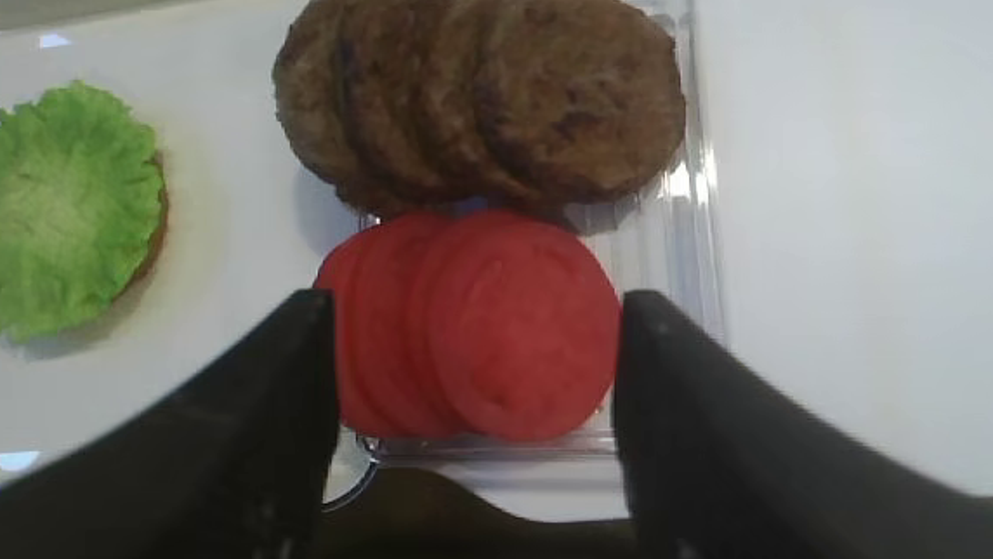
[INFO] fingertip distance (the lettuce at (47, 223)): 13 inches
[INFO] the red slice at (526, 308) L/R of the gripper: right
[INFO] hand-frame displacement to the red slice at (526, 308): 1 inch right, 4 inches down, 7 inches forward
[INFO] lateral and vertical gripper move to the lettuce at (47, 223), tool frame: 8 inches left, 4 inches down
